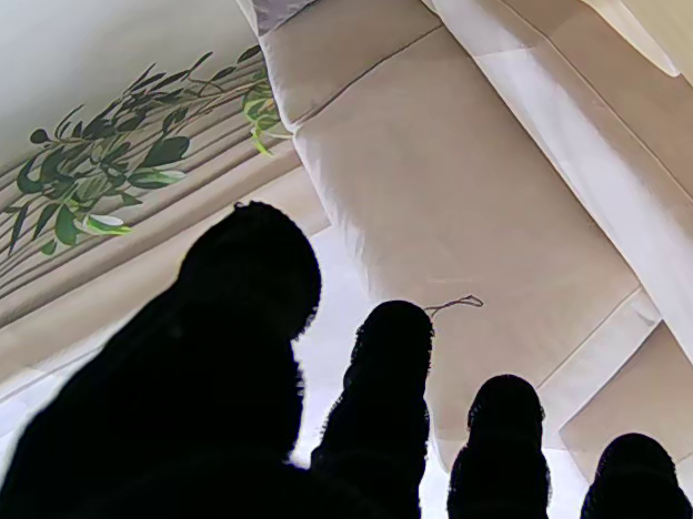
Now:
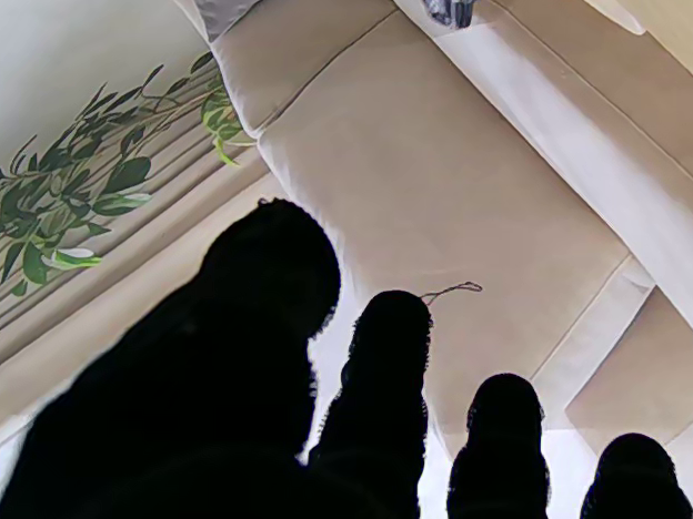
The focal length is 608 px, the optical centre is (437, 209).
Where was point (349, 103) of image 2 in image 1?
[385, 110]
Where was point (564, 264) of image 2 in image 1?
[575, 289]
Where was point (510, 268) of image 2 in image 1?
[522, 287]
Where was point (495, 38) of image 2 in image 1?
[533, 63]
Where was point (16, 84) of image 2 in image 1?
[69, 54]
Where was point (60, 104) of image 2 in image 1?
[108, 78]
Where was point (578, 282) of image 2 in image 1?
[586, 308]
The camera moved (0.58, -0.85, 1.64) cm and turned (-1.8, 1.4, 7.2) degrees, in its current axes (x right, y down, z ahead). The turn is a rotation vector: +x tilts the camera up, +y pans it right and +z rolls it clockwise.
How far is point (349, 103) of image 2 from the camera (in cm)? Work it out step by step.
Match in image 1: (385, 110)
Lens distortion: small
Corrected for the turn = (385, 110) rotated by (1.8, -1.4, -7.2) degrees = (356, 98)
Disparity in x = 356 - 349 = 7 px, too small to triangulate
Estimated depth ~ 63.7 cm
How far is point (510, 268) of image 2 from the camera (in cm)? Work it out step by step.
Match in image 1: (522, 287)
Lens distortion: small
Corrected for the turn = (522, 287) rotated by (1.8, -1.4, -7.2) degrees = (515, 257)
Disparity in y = 257 - 268 = -11 px
Pixels from centre = 257 - 209 = 48 px
Depth = (focal length * move down - pixels from centre * move ahead) / disparity = (608 * (-0.85) - 48 * 1.64) / (-11) = (-516.8 - 78.72) / (-11) = -595.52 / (-11) = 54.1 cm
